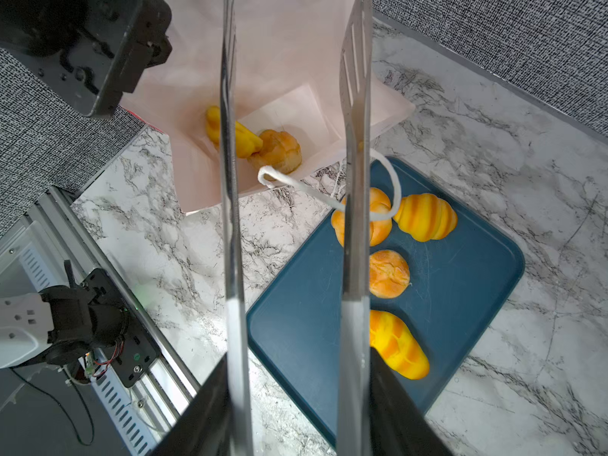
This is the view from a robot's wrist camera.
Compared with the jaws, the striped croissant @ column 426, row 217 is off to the right.
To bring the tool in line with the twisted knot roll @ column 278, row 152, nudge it left.
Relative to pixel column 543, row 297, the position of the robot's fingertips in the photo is lower.
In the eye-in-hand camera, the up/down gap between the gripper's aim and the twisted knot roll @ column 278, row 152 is 0.4 inches up.
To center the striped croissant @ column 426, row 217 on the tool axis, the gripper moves 7.2 inches right and 2.9 inches down.
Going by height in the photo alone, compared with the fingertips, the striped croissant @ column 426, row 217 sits higher.
